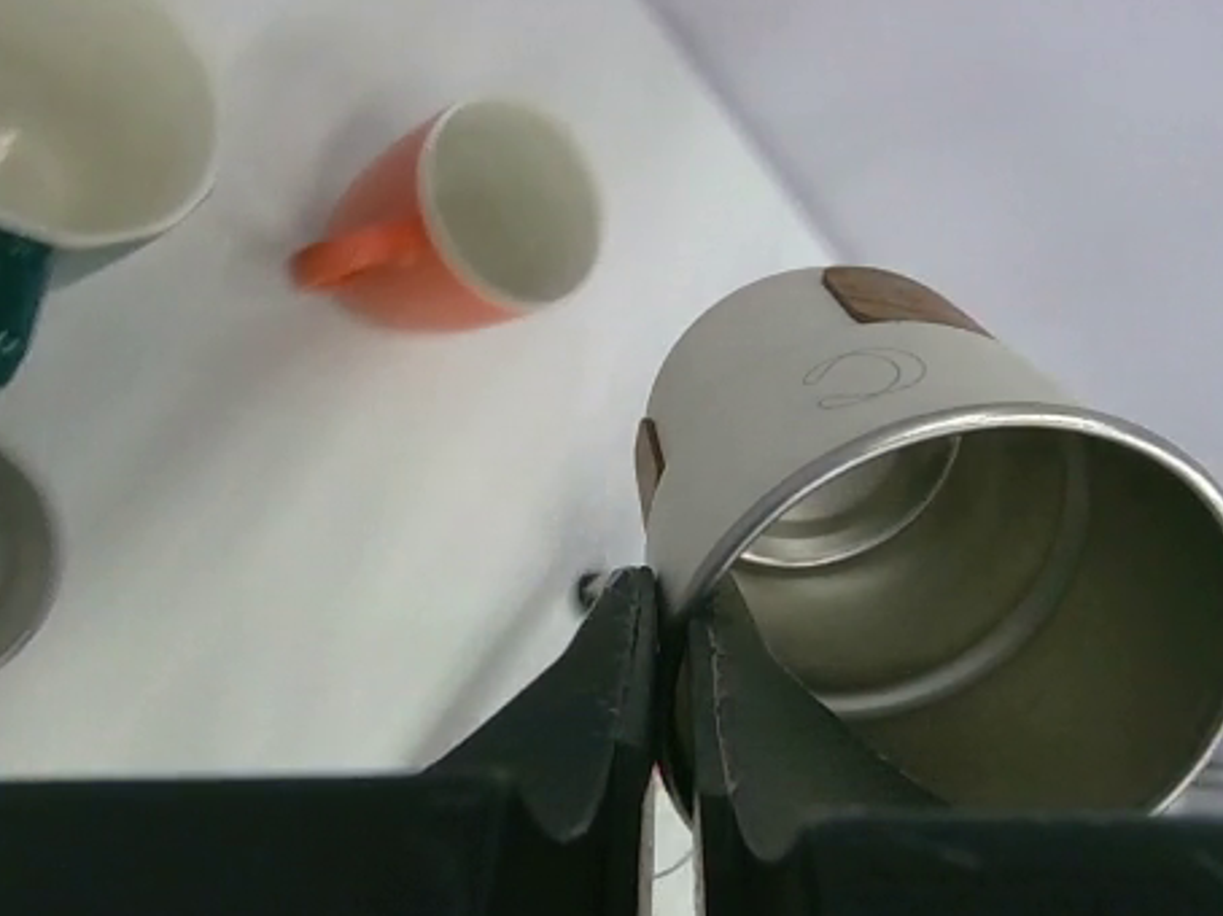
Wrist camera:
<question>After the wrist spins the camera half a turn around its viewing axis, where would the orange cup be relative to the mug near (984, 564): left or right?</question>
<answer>right</answer>
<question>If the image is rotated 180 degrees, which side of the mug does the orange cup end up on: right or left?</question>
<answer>right</answer>
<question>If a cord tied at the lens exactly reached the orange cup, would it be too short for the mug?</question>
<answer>no</answer>
